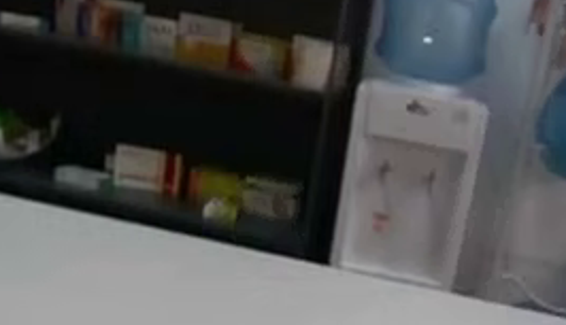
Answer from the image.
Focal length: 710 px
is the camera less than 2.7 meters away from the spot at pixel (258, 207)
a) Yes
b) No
a

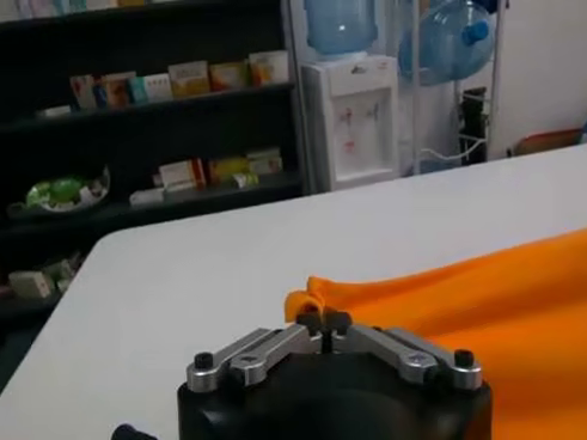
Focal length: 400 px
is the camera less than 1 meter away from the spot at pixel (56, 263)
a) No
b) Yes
a

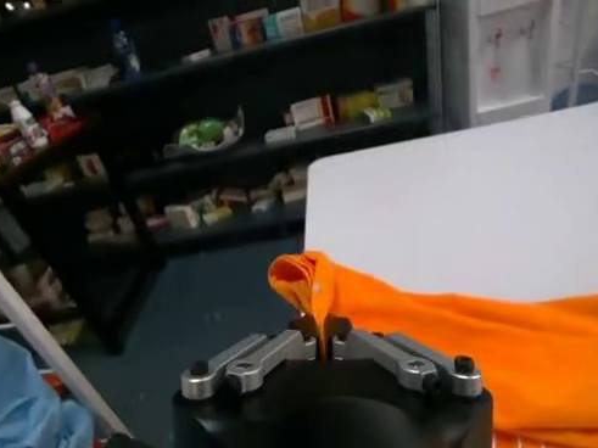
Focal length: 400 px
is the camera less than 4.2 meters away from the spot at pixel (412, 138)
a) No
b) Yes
b

